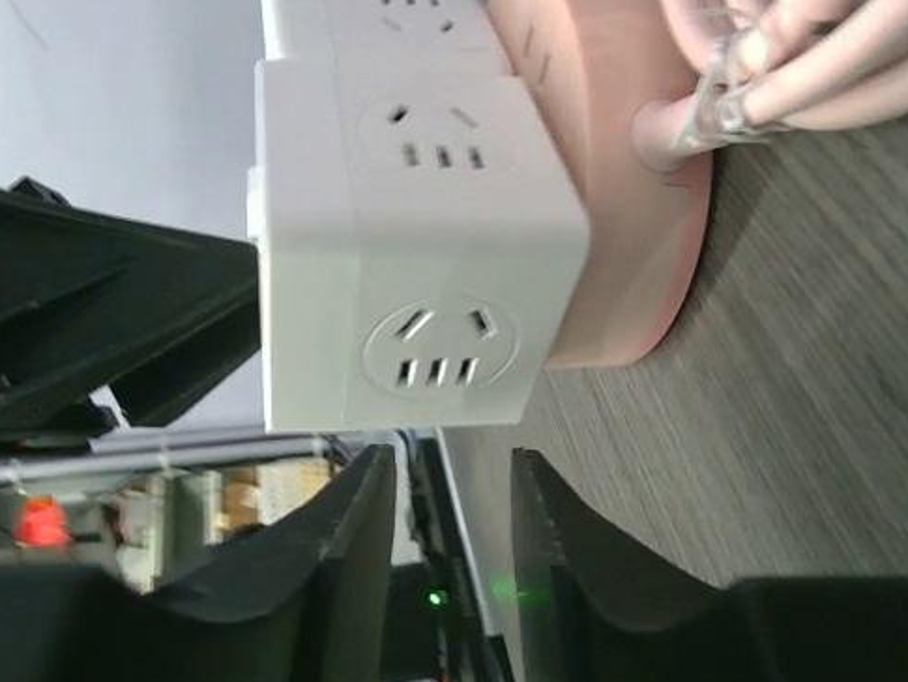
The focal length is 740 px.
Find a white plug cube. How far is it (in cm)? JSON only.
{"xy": [425, 233], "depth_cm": 12.9}
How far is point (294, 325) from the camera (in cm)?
13.5
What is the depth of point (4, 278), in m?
0.198
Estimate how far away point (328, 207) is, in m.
0.127
